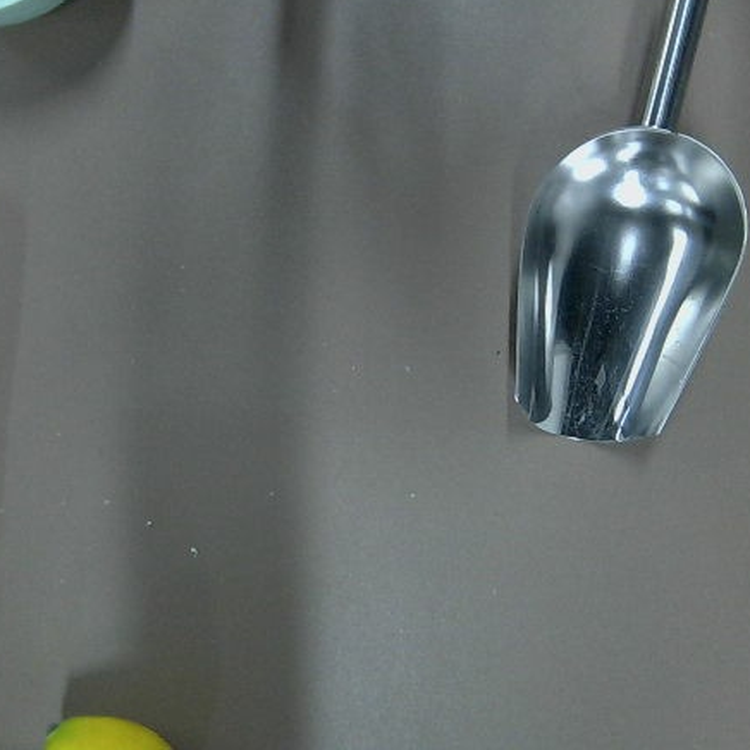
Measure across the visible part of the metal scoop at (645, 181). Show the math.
Real span ~ 8.1 cm
Opposite edges: (575, 151), (746, 225)
Apparent span = sqrt((746 - 575)**2 + (225 - 151)**2) = 186 px
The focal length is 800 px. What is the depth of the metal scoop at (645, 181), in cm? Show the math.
Depth = focal length * real span / apparent span = 800 * 8.1 / 186 = 34.8 cm
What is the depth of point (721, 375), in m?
0.387
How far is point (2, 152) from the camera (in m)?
0.412
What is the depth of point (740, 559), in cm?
38.4
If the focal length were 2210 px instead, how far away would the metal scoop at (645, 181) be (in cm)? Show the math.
Depth = focal length * real span / apparent span = 2210 * 8.1 / 186 = 96.2 cm
